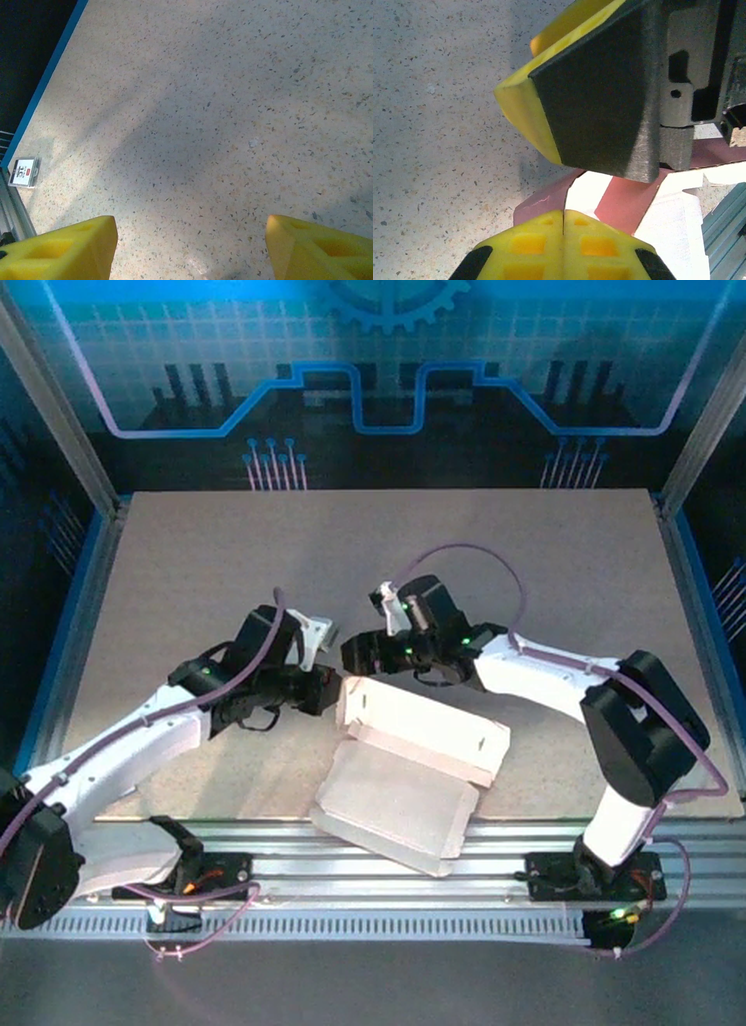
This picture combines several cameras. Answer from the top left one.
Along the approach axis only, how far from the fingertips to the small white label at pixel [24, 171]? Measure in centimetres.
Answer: 27.7
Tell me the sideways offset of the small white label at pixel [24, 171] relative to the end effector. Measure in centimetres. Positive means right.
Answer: -29.9
